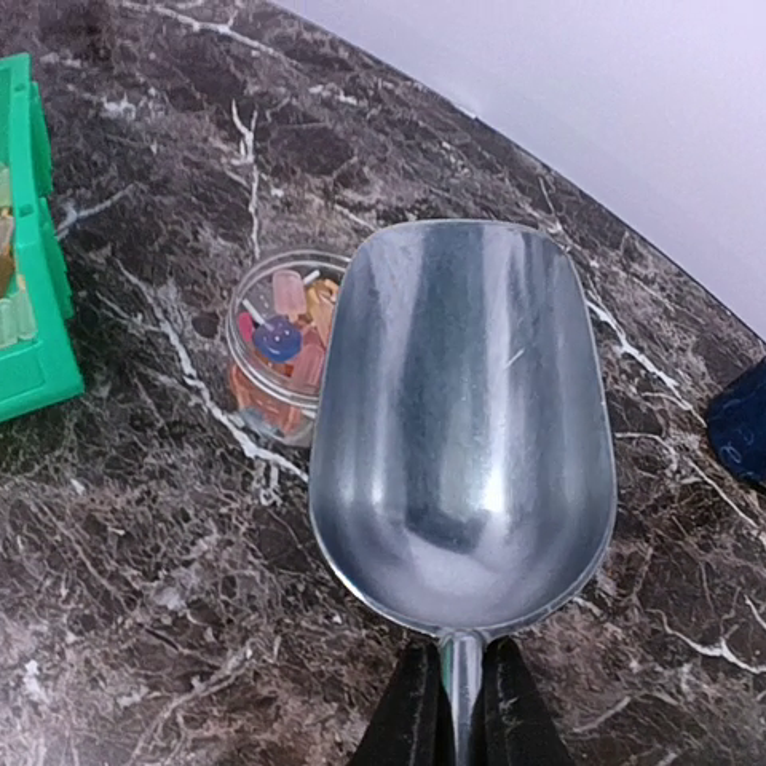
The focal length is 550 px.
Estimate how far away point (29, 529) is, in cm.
19.3
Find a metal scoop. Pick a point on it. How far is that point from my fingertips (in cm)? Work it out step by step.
Where the fingertips would meet: pixel (459, 661), depth ~ 9.4 cm
Metal scoop: pixel (460, 422), depth ~ 10.2 cm
Ahead = object depth - fingertip depth = 10.2 - 9.4 = 0.8 cm
Right of the fingertips ~ 0.0 cm
Down from the fingertips ~ -4.5 cm
Straight-line distance = sqrt(ahead**2 + right**2 + down**2) = sqrt(0.8**2 + 0.0**2 + (-4.5)**2) = 4.6 cm
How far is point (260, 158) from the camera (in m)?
0.352
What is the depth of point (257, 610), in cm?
22.2
